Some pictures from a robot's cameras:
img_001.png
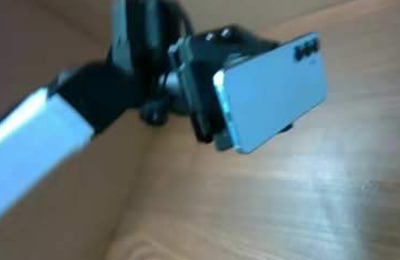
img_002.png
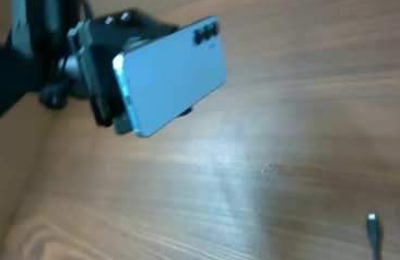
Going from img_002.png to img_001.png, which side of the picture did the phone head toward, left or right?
right
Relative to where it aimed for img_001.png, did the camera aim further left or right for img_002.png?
right
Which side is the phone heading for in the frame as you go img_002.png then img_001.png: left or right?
right
